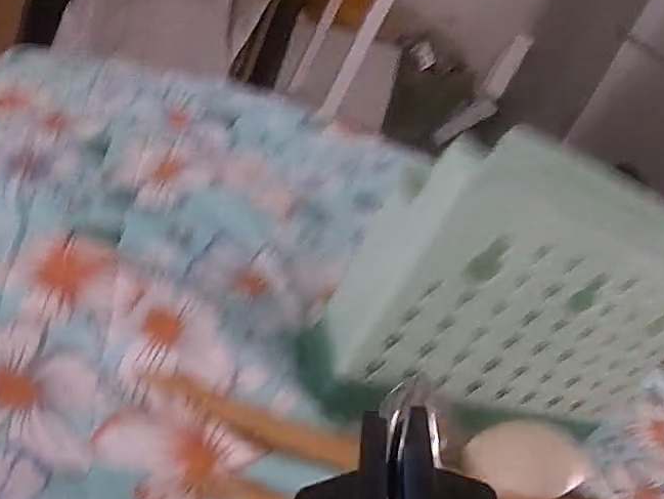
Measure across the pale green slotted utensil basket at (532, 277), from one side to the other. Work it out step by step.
Real span ≈ 13.4 cm
Edge pixels: (465, 403), (600, 165)
Span in pixels = √((600 - 465)² + (403 - 165)²) = 274 px
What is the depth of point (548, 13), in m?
2.250
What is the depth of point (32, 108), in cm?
35.8
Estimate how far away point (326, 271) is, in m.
0.362
